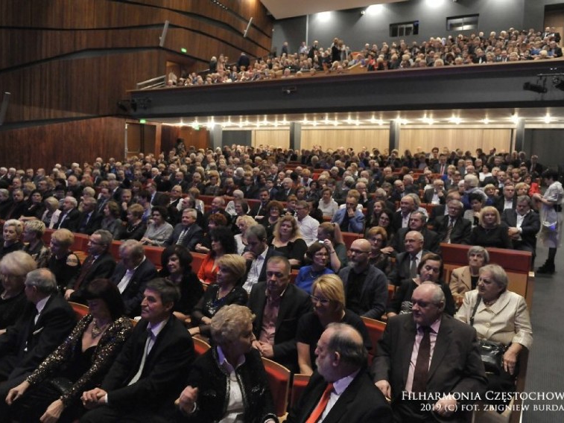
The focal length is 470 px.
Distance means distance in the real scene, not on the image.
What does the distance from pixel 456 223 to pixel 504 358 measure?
2.36m

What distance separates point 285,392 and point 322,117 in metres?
10.8

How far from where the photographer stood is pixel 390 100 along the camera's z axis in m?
9.58

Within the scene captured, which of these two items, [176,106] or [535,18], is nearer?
[176,106]

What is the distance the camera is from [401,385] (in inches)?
80.8

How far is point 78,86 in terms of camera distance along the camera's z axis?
1269cm

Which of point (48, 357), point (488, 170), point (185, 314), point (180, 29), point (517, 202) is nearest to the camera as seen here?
point (48, 357)

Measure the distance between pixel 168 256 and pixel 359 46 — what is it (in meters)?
17.0

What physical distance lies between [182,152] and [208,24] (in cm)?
579

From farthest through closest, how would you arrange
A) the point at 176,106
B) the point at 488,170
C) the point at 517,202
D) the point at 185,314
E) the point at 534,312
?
the point at 176,106, the point at 488,170, the point at 517,202, the point at 534,312, the point at 185,314

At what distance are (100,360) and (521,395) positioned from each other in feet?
7.00

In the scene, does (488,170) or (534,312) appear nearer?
(534,312)

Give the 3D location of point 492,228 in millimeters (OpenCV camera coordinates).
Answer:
(1880, 150, 4220)

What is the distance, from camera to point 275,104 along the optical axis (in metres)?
10.8

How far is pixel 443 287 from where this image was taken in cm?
267

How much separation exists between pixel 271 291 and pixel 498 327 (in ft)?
4.03

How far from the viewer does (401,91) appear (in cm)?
946

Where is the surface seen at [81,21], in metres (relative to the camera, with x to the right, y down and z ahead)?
(-5.31, -5.02, 12.40)

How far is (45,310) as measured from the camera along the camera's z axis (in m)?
2.57

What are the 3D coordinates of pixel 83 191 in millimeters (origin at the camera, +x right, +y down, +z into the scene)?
(-2548, -254, 6017)

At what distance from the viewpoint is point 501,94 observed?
8.60 meters

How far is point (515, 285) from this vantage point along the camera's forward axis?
12.4 feet
